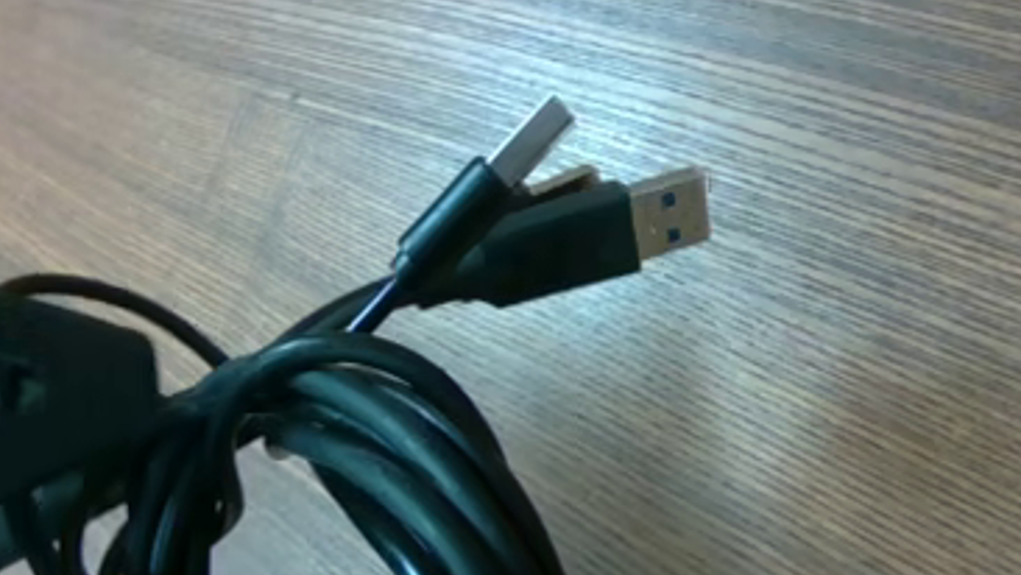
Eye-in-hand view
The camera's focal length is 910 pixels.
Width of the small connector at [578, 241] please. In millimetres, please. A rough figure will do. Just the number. 15
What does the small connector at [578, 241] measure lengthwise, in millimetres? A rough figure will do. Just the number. 40
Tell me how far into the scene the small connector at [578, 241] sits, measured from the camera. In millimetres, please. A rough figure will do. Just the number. 138
